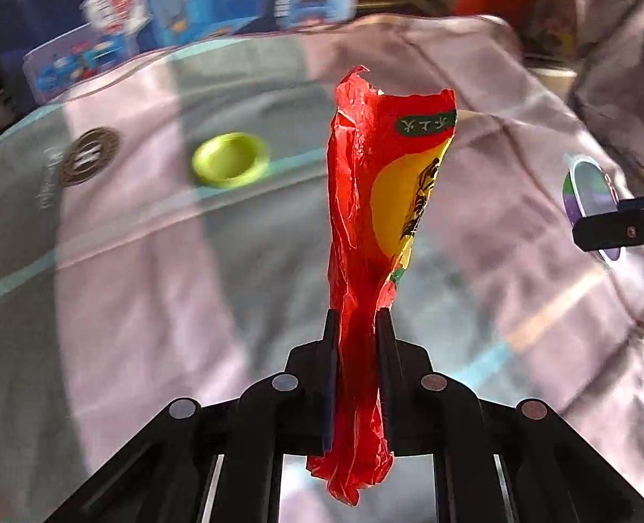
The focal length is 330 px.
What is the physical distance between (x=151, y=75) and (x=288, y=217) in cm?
23.8

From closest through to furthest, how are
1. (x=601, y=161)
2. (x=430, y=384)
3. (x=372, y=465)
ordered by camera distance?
1. (x=430, y=384)
2. (x=372, y=465)
3. (x=601, y=161)

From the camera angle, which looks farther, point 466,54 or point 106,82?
point 466,54

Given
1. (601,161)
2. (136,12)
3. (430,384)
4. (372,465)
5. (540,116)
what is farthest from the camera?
(540,116)

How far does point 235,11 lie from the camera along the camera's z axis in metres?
0.270

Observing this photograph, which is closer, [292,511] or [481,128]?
[292,511]

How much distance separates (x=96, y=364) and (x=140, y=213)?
0.121m

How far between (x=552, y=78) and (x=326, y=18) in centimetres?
52.2

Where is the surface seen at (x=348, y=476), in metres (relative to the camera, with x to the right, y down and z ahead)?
(0.007, 0.072, 0.094)

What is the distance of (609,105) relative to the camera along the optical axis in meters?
0.397

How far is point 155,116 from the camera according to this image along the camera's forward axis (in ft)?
0.966

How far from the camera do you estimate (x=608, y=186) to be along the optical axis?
0.494 ft

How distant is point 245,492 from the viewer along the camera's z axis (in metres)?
0.046

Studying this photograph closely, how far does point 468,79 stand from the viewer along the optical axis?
32.4cm

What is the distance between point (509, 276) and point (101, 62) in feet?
1.457

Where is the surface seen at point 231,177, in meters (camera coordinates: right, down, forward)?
(-0.074, -0.067, 0.253)

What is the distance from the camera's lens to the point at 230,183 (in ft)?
0.812

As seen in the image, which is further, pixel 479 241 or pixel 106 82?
pixel 106 82

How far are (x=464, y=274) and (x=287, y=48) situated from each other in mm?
308

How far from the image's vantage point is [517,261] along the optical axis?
0.743 feet

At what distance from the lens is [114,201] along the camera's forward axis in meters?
0.239

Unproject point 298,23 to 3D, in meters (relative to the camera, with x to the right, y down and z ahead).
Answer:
(-0.034, -0.274, 0.311)

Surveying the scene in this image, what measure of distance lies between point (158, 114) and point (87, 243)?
0.160 meters
